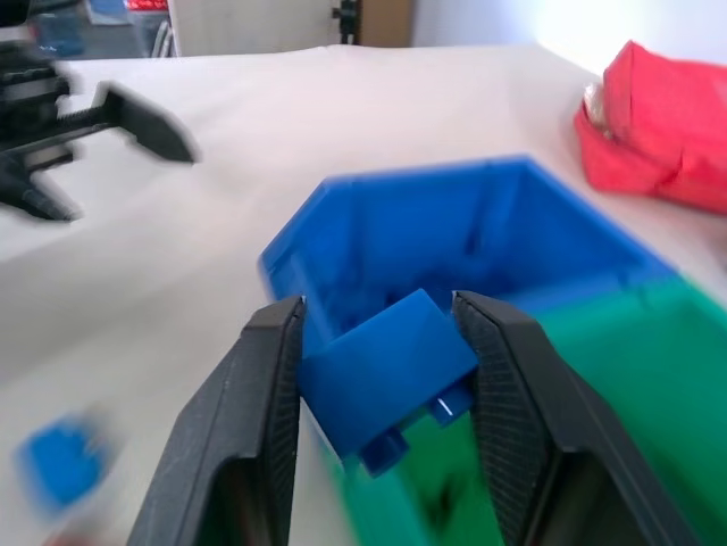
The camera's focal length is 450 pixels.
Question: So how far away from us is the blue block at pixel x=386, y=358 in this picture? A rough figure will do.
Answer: Its depth is about 0.08m.

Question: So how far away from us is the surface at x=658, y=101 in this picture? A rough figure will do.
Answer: Its depth is about 0.42m.

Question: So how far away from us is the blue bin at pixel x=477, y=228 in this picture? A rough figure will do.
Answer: Its depth is about 0.29m.

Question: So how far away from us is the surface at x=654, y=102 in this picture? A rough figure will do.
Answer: Its depth is about 0.42m.

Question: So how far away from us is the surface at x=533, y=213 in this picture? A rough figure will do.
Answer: Its depth is about 0.27m.

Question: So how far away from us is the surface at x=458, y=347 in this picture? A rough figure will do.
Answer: Its depth is about 0.08m.

